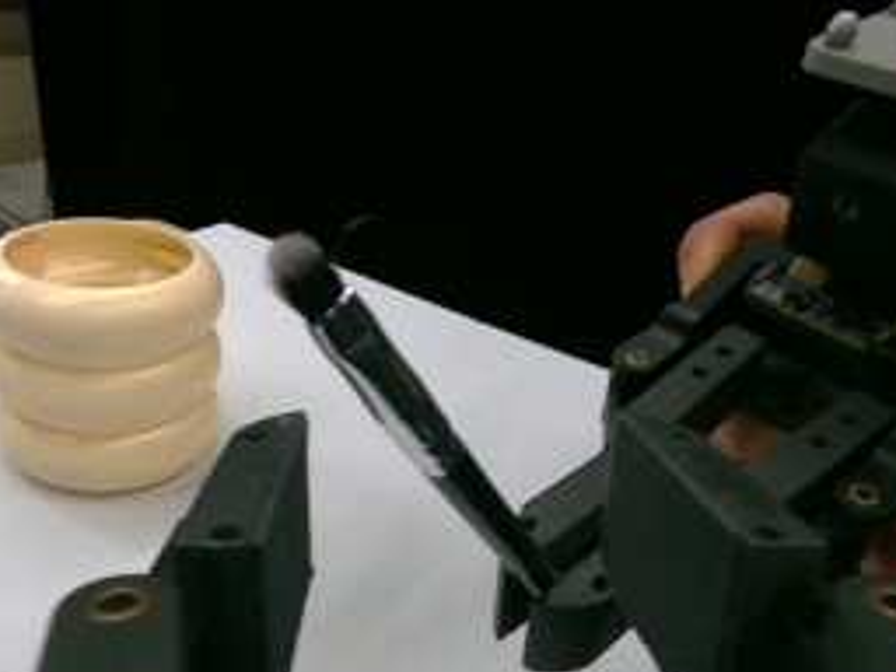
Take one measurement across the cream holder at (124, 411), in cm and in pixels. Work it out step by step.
True span: about 13.1 cm
Opposite edges: (96, 218), (96, 491)
Span in the image = 491 - 218 = 273 px
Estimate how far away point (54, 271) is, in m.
0.360
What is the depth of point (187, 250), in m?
0.344
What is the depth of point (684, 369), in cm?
17.3
